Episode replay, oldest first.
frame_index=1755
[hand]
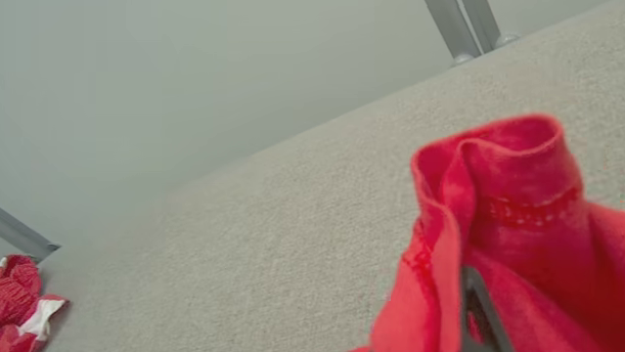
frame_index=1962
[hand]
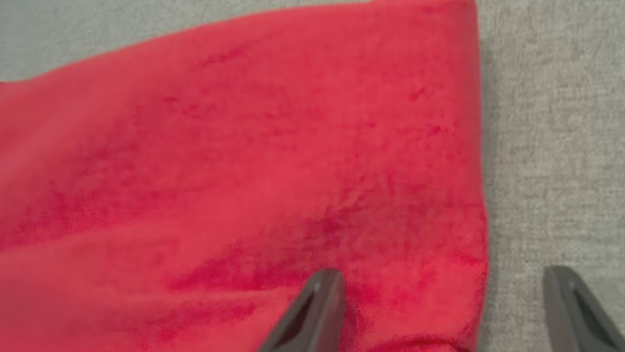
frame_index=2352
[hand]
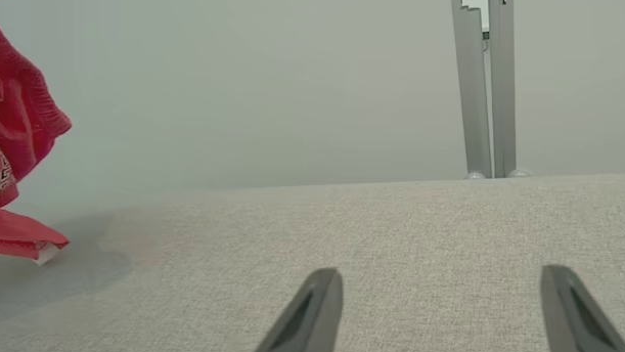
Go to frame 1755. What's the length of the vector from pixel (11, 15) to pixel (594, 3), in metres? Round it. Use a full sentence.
The segment joining pixel (11, 15) and pixel (594, 3) has a length of 0.82m.
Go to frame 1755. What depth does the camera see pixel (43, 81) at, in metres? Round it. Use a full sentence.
The distance from the camera to pixel (43, 81) is 0.92m.
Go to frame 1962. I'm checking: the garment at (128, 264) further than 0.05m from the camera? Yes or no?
yes
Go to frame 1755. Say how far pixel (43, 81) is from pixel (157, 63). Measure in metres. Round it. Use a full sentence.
The direct distance between pixel (43, 81) and pixel (157, 63) works out to 0.20m.
